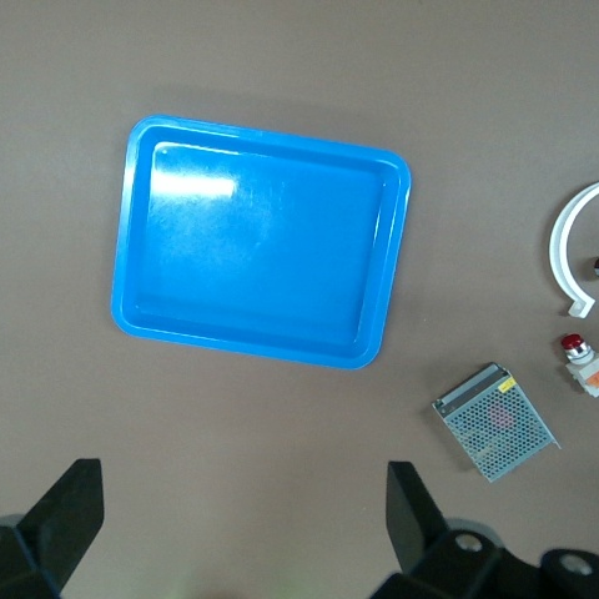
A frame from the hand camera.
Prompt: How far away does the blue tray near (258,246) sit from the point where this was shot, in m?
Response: 0.605

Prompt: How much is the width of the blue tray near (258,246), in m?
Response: 0.333

